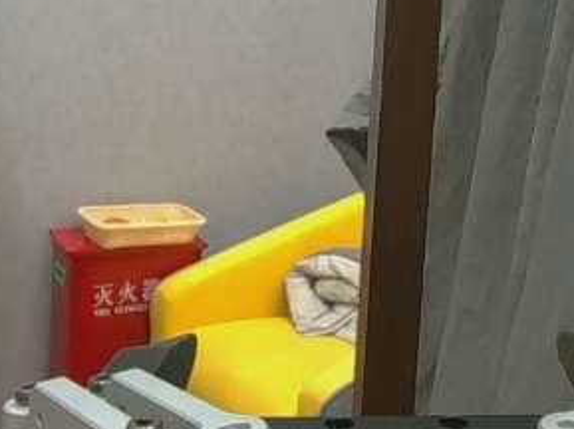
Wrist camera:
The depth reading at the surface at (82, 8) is 1.77 m.
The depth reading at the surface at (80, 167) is 1.85 m.
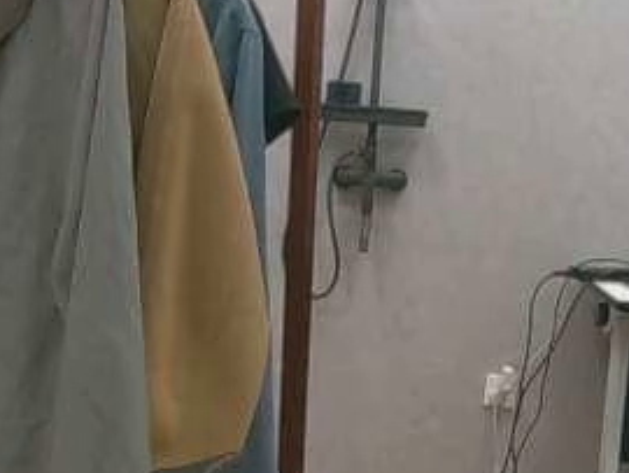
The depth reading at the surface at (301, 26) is 1.57 m.
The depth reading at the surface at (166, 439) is 0.90 m.
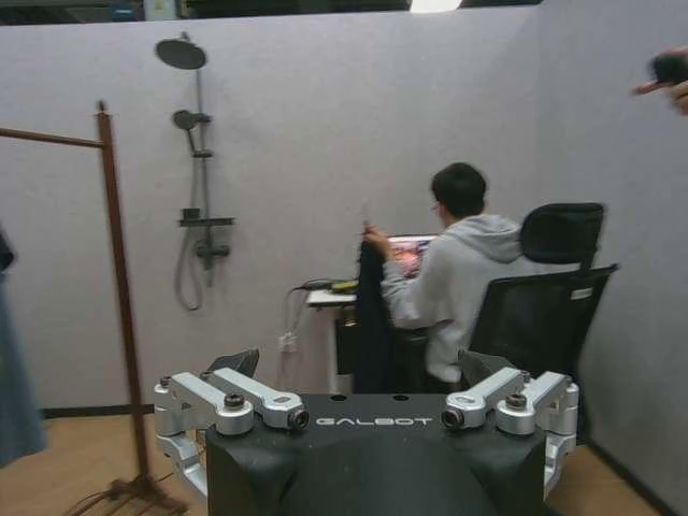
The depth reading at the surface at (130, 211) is 2.31 m.
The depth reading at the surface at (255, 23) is 2.16 m.
